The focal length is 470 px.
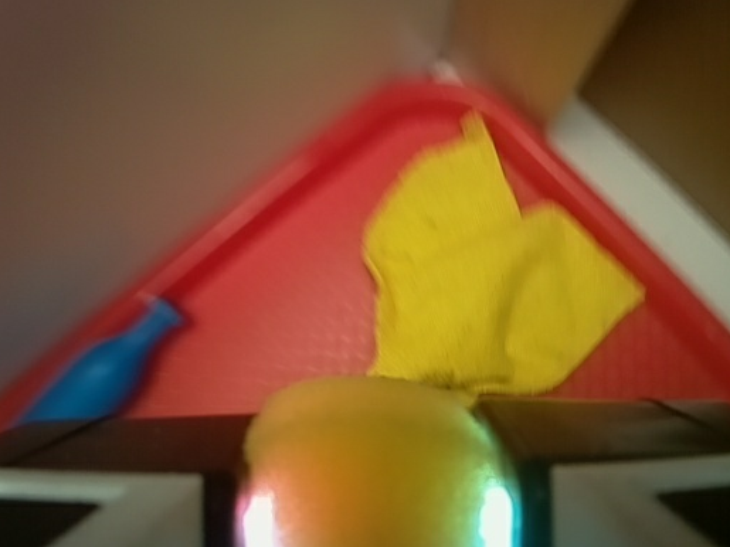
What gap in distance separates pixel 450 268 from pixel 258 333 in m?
0.104

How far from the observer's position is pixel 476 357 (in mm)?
203

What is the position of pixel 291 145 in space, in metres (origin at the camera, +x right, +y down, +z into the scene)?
(-0.040, -0.069, 0.252)

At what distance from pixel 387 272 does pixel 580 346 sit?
102 millimetres

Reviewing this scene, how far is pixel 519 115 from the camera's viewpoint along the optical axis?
0.251m

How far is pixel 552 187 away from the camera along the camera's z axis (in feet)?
0.799

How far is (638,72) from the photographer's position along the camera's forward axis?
22.4 centimetres

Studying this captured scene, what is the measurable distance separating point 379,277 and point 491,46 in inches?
5.17

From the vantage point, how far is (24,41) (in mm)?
139

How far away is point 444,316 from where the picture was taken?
0.205 metres

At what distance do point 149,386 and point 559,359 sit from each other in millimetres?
210

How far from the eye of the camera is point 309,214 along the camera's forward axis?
256 mm

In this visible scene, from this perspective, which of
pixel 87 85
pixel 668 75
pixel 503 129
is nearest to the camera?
pixel 87 85

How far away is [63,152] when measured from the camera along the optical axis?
175 millimetres

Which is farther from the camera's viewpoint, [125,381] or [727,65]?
[125,381]

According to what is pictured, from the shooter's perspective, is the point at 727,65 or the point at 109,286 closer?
the point at 727,65

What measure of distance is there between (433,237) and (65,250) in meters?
0.177

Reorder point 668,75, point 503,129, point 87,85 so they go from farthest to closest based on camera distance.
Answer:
1. point 503,129
2. point 668,75
3. point 87,85

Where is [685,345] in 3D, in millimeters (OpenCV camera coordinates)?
(164, 37, 232)

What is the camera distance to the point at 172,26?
166mm

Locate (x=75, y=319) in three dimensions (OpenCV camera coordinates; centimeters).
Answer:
(-15.4, 2.4, 24.1)

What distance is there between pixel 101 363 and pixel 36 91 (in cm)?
13.2
